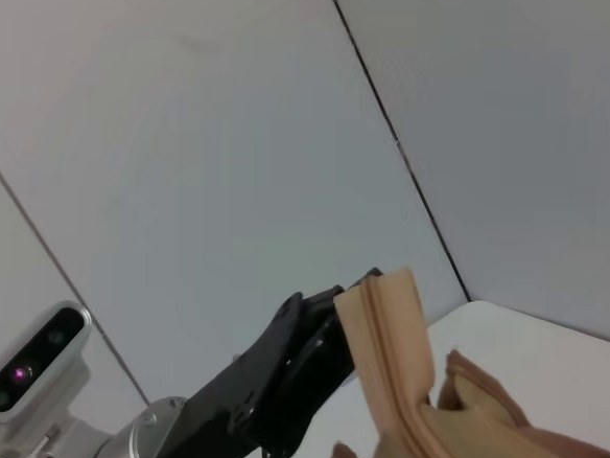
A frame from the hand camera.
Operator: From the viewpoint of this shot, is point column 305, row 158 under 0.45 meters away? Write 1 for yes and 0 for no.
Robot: 0
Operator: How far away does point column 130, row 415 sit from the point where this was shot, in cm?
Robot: 69.4 centimeters.
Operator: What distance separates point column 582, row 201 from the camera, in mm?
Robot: 545 millimeters.
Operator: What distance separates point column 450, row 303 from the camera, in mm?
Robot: 814 millimeters.
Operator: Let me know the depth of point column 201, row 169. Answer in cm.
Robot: 69.2 centimeters.
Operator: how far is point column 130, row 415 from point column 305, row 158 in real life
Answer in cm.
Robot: 34.6 centimeters.
